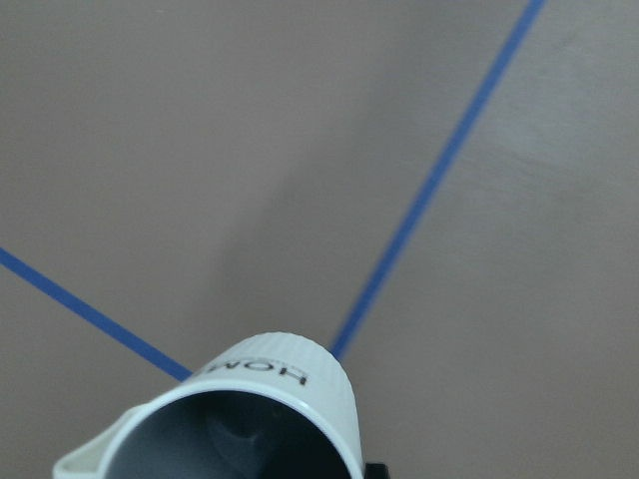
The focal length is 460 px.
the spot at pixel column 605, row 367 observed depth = 30.4 cm
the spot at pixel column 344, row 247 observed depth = 32.5 cm
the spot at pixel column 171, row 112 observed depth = 34.6 cm
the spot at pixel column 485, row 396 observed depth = 30.8 cm
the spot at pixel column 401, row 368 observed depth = 31.3 cm
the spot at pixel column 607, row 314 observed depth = 30.8 cm
